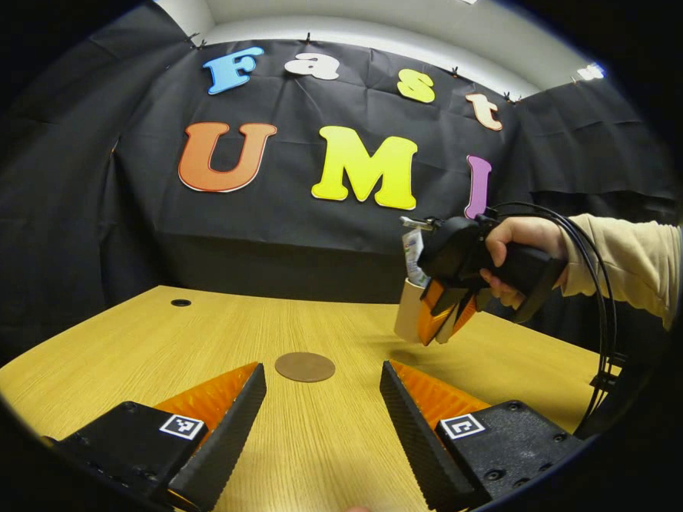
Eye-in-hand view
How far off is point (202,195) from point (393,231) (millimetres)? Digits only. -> 584
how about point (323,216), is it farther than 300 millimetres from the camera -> Yes
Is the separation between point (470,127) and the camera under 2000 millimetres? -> Yes
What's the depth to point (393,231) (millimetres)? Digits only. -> 758
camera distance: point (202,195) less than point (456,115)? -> Yes
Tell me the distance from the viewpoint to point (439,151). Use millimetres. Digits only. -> 793
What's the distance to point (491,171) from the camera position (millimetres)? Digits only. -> 815
